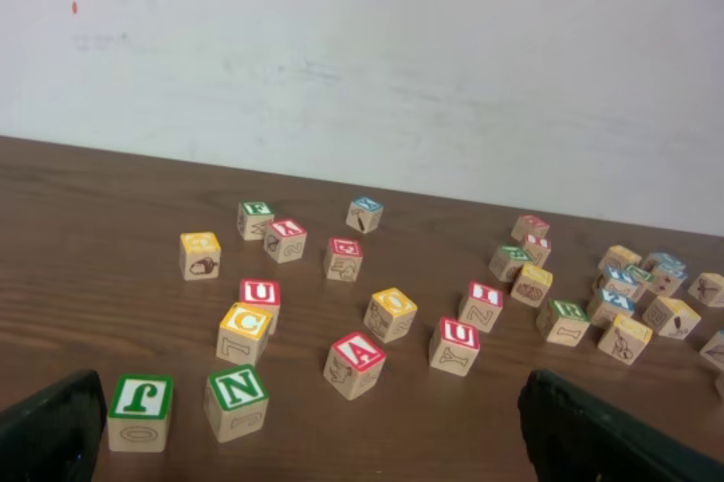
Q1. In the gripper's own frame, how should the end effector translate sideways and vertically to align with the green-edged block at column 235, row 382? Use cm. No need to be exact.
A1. left by 4 cm, down by 12 cm

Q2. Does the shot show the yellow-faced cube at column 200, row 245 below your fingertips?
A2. no

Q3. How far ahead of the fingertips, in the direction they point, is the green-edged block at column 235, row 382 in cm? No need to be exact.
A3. 13 cm

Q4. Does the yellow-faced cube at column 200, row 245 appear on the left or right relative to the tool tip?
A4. left

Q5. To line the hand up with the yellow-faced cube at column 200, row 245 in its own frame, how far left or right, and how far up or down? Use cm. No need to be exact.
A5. left by 9 cm, down by 10 cm

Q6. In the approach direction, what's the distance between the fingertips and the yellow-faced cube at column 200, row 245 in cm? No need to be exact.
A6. 26 cm

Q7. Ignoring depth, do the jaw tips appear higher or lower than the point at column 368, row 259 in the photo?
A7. lower

